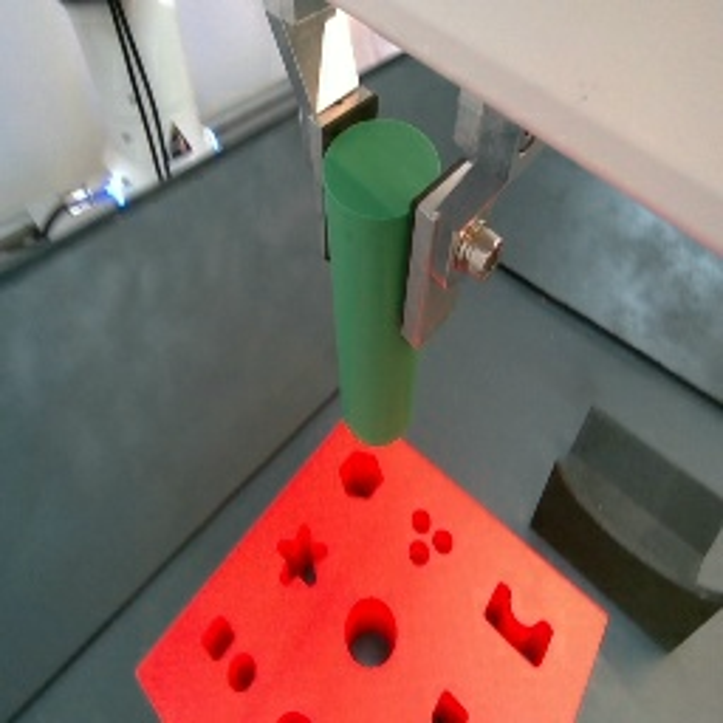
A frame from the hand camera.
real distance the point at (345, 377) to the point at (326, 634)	188 mm
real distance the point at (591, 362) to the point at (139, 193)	485 mm
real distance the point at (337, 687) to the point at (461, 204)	258 mm
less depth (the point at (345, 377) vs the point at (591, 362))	the point at (345, 377)
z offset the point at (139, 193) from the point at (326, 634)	94 mm
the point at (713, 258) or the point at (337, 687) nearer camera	the point at (337, 687)
